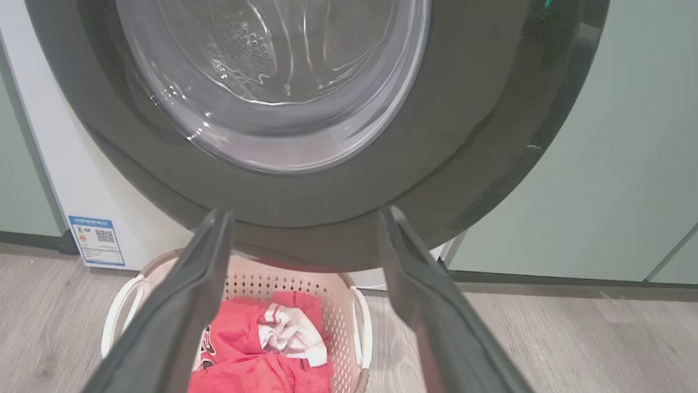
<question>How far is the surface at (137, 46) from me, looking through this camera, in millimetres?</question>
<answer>roughly 393 millimeters</answer>
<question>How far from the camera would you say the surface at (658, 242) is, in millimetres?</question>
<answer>roughly 692 millimeters</answer>
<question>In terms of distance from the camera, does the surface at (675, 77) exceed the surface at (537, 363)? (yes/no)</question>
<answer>no</answer>
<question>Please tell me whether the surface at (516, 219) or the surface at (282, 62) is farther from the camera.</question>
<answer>the surface at (516, 219)</answer>
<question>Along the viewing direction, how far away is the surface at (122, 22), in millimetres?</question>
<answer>roughly 373 millimeters</answer>
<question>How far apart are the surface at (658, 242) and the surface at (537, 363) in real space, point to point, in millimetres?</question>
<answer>roughly 313 millimeters</answer>
